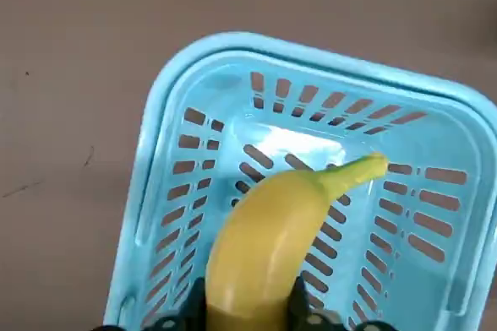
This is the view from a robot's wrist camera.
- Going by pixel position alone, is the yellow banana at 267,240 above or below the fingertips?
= Above.
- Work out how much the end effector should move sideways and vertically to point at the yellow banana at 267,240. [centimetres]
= right 1 / up 3
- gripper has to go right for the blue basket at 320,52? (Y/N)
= Y.
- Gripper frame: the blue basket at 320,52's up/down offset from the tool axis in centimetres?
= up 11
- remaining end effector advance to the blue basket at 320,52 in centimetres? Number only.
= 2
